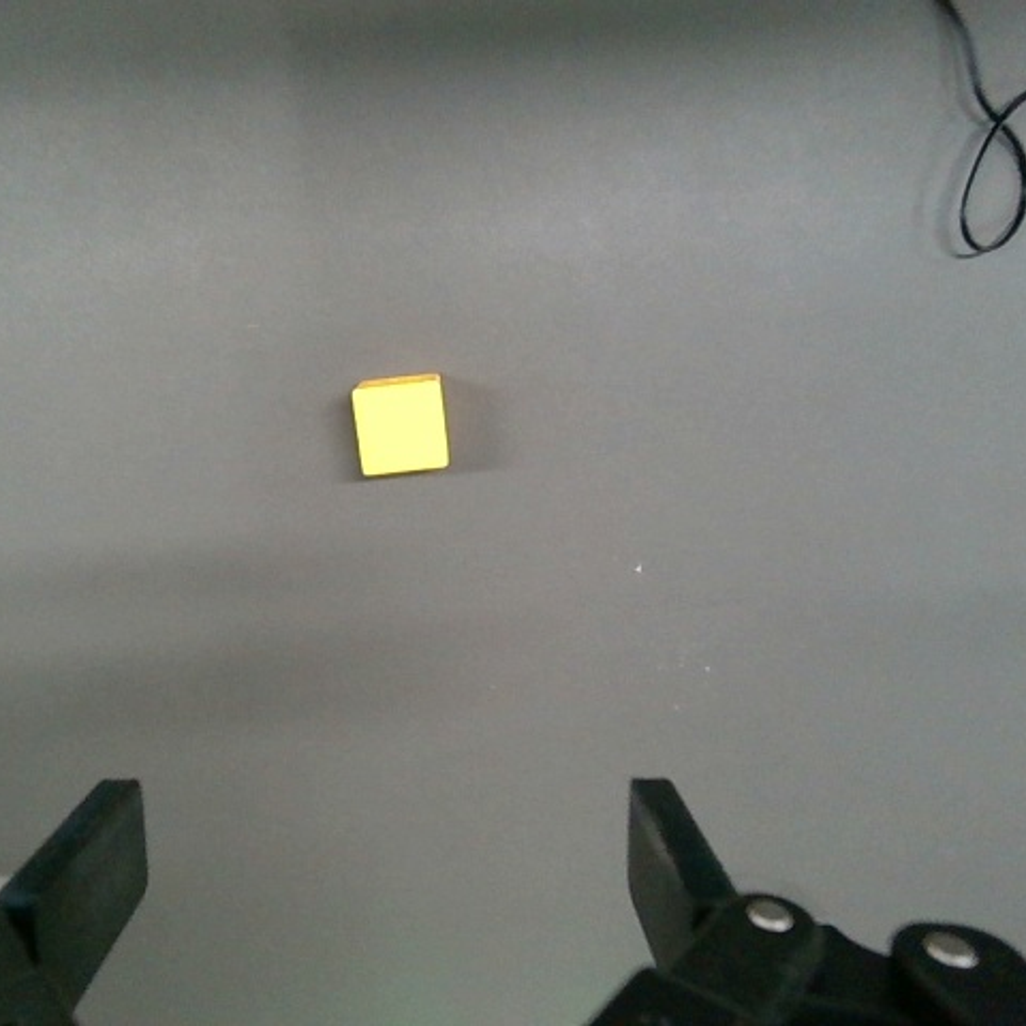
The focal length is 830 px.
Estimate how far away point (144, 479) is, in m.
0.528
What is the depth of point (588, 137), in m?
0.478
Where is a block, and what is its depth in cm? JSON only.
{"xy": [398, 411], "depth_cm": 47.9}
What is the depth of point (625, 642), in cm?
55.3
